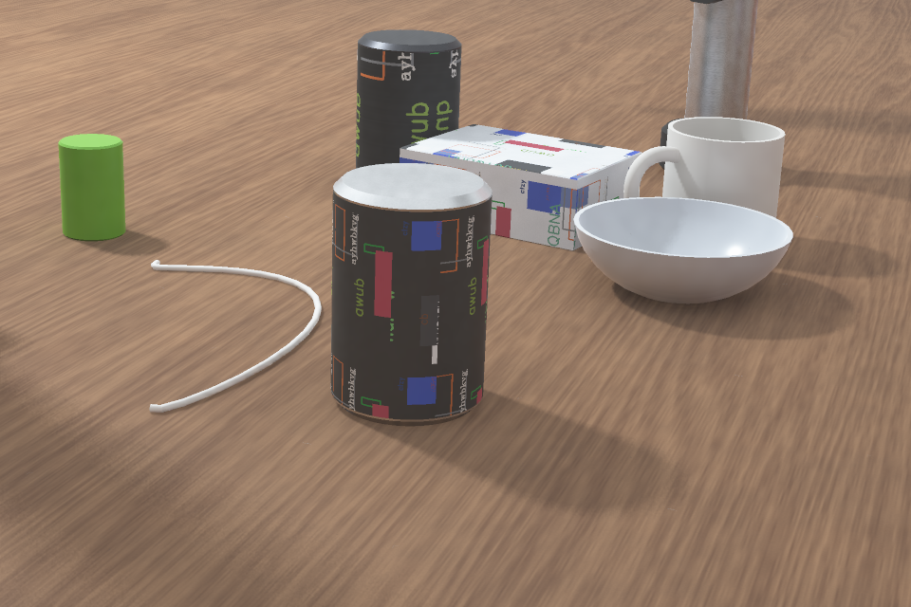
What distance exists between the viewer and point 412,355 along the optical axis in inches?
28.13

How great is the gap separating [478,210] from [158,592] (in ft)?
0.764

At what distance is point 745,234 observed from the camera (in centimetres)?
96.6

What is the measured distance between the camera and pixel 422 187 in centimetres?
71.4

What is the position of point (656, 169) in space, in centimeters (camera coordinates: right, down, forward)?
(15.8, -10.5, 122.7)

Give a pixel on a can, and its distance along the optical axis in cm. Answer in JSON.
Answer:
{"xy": [404, 91], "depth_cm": 108.6}

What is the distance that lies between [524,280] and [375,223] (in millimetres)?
261

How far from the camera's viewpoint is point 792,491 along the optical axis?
67.8cm

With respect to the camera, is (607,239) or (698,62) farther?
(698,62)

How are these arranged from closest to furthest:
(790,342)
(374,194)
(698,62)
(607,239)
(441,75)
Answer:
1. (374,194)
2. (790,342)
3. (607,239)
4. (441,75)
5. (698,62)

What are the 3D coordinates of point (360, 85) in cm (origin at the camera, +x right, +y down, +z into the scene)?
(-6.8, -15.4, 110.8)

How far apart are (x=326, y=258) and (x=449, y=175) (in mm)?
252

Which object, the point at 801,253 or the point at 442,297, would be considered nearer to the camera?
the point at 442,297

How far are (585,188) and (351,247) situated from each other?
0.326 m

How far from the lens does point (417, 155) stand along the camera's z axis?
1051 millimetres

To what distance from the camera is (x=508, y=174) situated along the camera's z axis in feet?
3.338

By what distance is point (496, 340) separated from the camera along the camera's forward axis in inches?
33.23

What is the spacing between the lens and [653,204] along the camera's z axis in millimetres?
987
